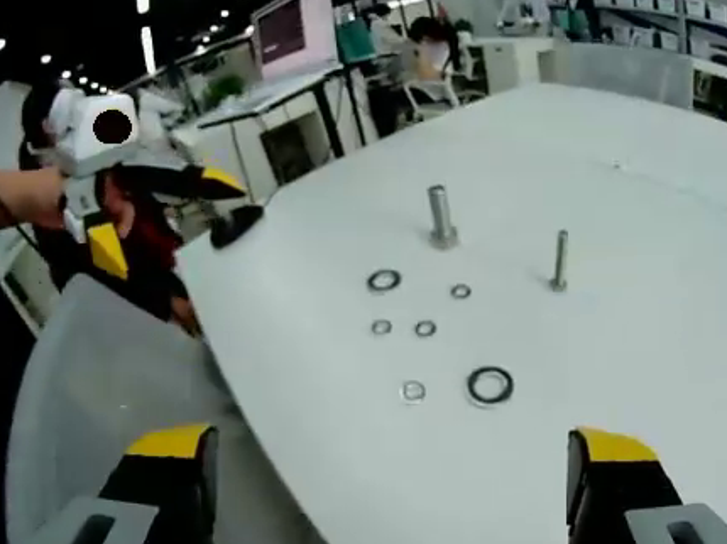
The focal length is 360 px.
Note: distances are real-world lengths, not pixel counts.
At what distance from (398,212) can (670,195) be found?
38.4cm

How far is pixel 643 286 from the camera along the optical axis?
0.253 meters

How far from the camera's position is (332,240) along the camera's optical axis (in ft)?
1.470

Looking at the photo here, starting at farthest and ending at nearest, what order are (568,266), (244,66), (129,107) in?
1. (244,66)
2. (568,266)
3. (129,107)

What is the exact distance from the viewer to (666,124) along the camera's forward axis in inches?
21.23

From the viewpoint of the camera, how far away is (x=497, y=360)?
248 mm

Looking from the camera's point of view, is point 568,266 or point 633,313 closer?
point 633,313

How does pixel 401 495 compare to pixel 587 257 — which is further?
pixel 587 257

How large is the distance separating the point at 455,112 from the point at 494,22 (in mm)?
3372

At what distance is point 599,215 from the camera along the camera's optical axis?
34.9 cm

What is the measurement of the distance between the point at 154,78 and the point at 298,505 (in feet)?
15.774

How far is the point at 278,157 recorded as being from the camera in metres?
2.503

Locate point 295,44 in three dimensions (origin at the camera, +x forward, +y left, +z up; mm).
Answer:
(756, 175, 566)

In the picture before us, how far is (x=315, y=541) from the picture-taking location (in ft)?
0.592

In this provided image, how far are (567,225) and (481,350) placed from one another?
7.78 inches

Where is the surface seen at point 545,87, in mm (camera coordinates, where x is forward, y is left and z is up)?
(907, -558, 580)

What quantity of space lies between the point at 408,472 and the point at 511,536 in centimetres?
7.8

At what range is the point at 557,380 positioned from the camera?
0.717 ft

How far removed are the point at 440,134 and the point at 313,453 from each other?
646mm

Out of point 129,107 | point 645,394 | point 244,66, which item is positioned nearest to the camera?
point 645,394

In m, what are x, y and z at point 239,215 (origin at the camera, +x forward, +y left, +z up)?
(0.545, 0.198, 0.090)

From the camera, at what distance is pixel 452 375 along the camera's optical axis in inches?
9.82

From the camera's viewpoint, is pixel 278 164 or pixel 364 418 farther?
pixel 278 164
